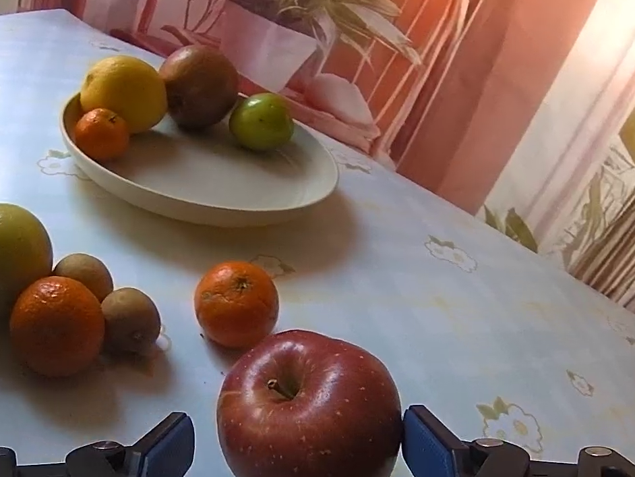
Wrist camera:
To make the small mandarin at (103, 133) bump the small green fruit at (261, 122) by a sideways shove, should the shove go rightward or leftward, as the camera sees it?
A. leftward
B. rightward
B

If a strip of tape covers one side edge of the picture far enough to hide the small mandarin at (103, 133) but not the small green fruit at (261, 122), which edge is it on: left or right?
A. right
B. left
B

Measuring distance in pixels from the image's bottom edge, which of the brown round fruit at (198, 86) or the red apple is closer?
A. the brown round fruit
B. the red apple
B

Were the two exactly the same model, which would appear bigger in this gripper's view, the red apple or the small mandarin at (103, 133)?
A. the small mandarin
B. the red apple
B

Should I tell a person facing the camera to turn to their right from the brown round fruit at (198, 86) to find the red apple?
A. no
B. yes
A

